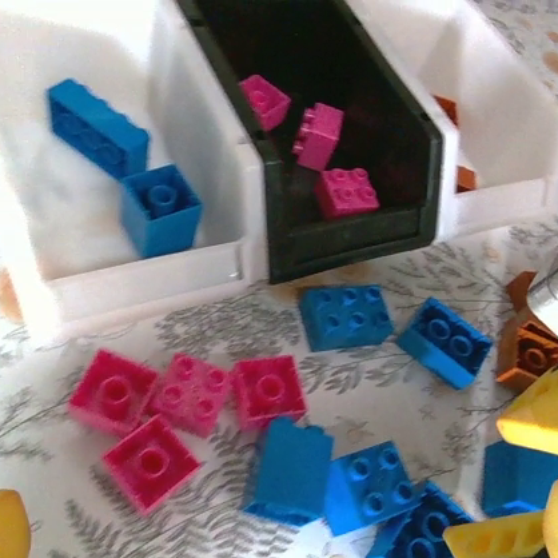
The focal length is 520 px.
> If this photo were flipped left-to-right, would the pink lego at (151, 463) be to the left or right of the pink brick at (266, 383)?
Right.
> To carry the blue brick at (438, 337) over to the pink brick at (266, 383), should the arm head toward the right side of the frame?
No.
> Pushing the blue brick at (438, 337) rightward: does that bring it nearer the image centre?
No.
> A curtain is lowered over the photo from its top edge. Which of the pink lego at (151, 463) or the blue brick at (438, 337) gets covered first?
The blue brick.
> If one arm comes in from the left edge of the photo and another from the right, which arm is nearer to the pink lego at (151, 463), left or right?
Left.
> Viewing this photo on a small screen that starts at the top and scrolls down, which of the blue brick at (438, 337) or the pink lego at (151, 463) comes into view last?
The pink lego.
